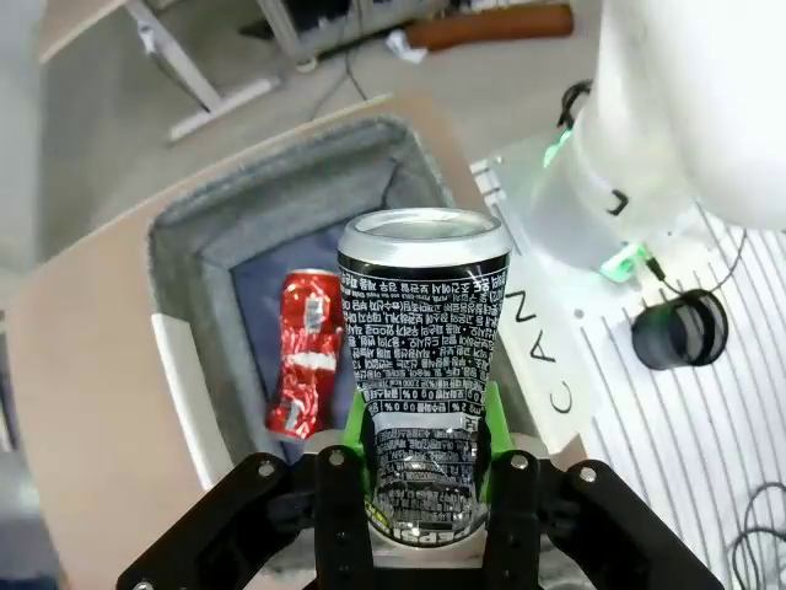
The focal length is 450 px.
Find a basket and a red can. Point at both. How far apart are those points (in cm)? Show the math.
Basket: pixel (186, 253), depth ≈ 35.7 cm
Red can: pixel (307, 349), depth ≈ 33.0 cm
Difference across the image ≈ 13.9 cm
Depth difference = 35.7 − 33.0 = 2.7 cm
Straight-line distance = √(difference across the image² + depth difference²) = √(13.9² + 2.7²) = 14.2 cm
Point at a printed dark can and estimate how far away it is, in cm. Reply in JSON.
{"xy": [424, 357], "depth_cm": 11.4}
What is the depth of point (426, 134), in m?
0.406
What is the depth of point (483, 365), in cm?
11.7
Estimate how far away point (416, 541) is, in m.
0.133
